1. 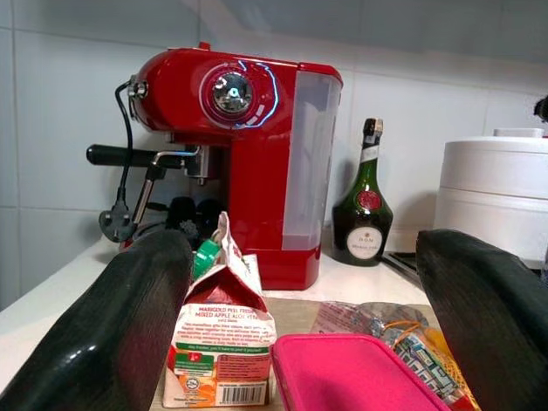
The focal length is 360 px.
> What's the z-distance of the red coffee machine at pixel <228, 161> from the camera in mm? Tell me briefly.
436 mm.
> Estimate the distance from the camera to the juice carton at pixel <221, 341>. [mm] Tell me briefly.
About 211 mm from the camera.
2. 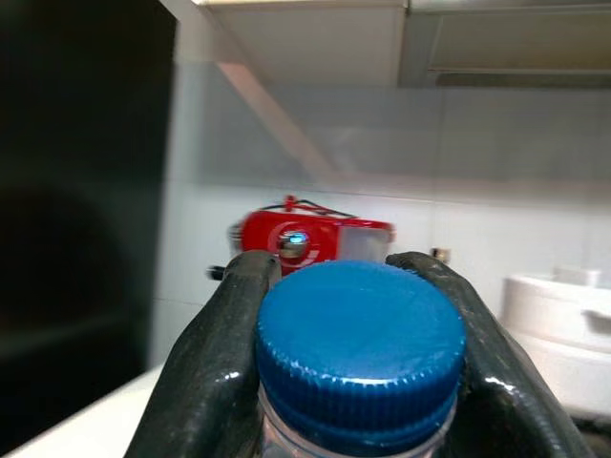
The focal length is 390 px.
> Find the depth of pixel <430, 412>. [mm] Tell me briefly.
About 55 mm.
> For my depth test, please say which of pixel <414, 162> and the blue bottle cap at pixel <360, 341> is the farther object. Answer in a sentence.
The more distant is pixel <414, 162>.
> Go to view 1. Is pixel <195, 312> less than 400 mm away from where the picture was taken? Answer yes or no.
yes
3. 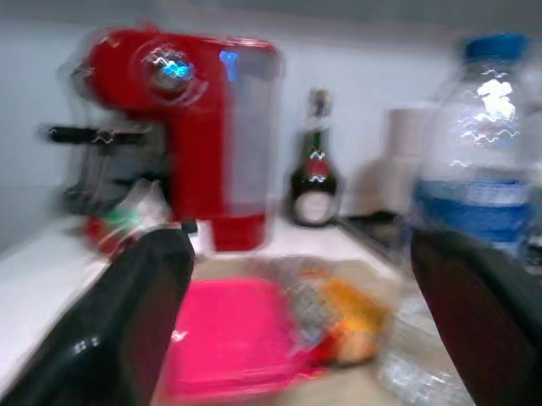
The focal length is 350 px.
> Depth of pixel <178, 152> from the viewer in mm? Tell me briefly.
Close to 456 mm.
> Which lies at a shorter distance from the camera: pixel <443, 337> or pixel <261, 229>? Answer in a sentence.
Pixel <443, 337> is closer.
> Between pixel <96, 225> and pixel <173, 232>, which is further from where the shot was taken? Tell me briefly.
Probably pixel <96, 225>.
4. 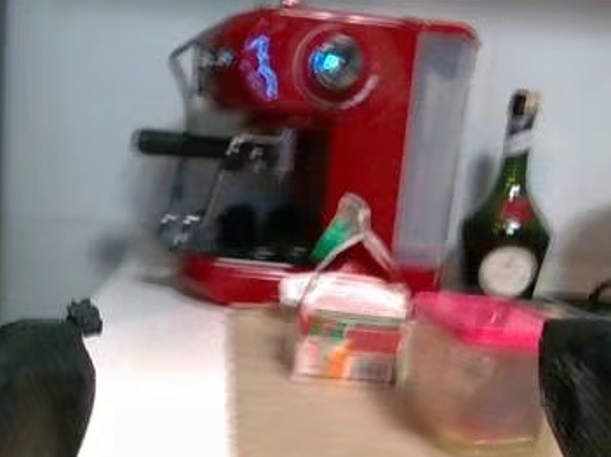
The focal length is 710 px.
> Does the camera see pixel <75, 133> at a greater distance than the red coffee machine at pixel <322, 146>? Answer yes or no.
yes
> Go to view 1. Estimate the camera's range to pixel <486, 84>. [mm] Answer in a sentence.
It's about 720 mm away.
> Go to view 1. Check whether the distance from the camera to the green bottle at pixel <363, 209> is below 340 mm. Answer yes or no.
no
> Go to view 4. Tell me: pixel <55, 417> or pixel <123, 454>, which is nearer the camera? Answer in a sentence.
I'd say pixel <55, 417>.
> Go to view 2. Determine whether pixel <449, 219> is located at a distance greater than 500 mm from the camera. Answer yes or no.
yes
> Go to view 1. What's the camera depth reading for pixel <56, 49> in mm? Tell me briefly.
About 574 mm.
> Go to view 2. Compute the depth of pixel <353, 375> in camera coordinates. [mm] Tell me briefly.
About 53 mm.
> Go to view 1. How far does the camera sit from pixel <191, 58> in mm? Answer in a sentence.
I'd estimate 392 mm.
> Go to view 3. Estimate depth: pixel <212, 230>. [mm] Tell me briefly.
473 mm or so.
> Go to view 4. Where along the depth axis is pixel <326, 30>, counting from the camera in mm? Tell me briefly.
Close to 638 mm.
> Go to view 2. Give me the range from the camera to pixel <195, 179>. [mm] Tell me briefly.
Depth: 896 mm.
